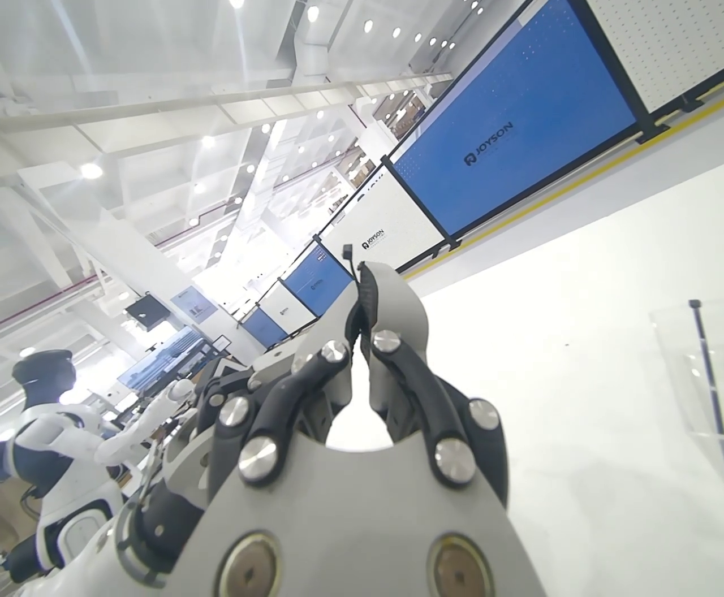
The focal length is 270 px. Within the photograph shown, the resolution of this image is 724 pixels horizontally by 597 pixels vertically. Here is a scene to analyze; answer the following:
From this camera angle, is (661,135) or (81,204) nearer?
(661,135)

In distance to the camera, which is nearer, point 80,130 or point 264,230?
point 80,130

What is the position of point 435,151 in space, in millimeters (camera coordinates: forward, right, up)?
(2100, 576, 1104)

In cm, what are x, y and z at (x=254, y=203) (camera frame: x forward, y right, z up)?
(779.6, -342.3, 254.5)

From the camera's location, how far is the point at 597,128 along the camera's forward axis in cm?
167.0

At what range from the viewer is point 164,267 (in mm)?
5223

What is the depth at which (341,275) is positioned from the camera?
3.31m

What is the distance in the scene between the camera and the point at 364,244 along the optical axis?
2.90 m

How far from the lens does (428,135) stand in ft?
6.74

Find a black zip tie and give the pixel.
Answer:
(348, 253)

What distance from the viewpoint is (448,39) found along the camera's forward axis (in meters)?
8.56

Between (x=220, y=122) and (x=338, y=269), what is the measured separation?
541.8 cm

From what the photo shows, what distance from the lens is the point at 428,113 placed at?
1.97 m

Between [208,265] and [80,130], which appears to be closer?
[80,130]

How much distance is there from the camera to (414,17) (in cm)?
778.3

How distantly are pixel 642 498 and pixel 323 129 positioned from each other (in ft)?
31.78

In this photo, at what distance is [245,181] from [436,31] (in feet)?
26.64

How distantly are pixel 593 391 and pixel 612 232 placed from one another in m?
0.23
